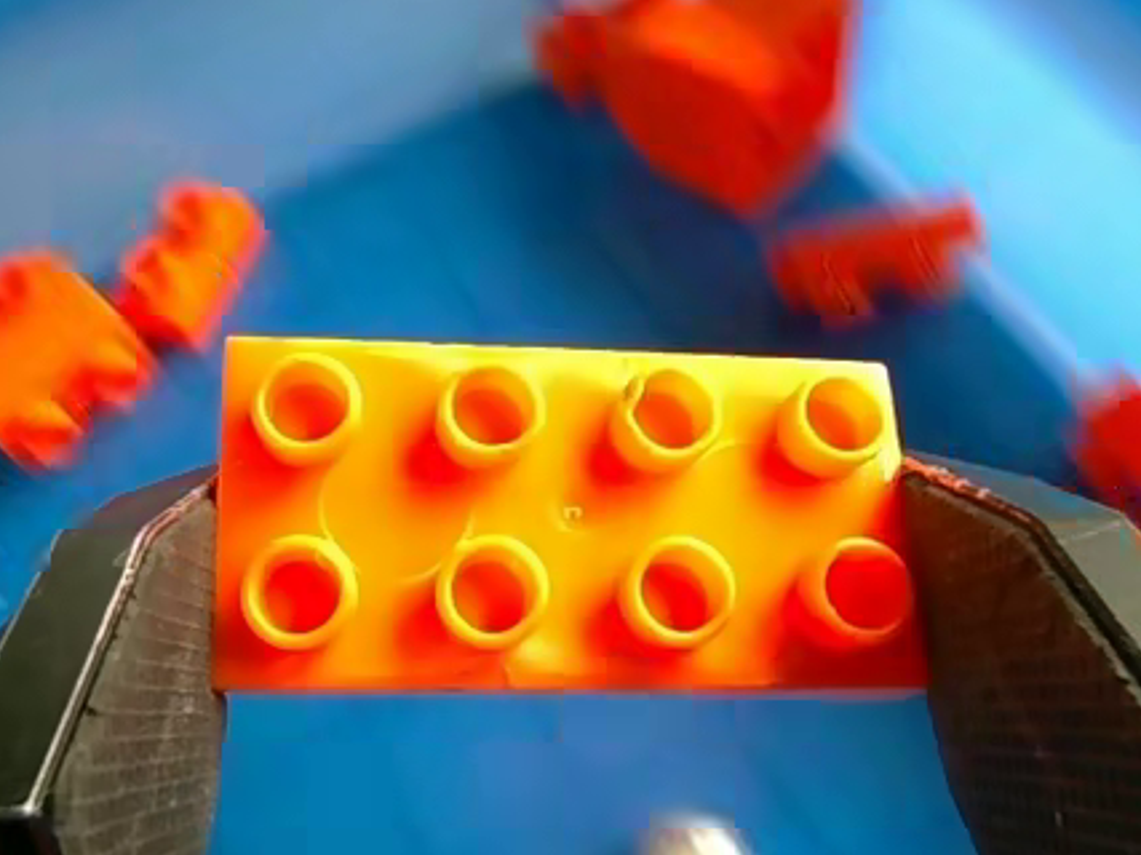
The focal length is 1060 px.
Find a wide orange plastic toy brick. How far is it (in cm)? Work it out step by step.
Location: (452, 517)
Opposite edges: (220, 513), (893, 513)
Span in pixels = 893 − 220 = 673 px
Real span ≈ 5.9 cm
Depth = focal length × real span / span in pixels = 1060 × 5.9 / 673 = 9.3 cm
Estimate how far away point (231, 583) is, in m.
0.090
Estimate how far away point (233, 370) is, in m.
0.094
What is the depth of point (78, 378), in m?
0.183
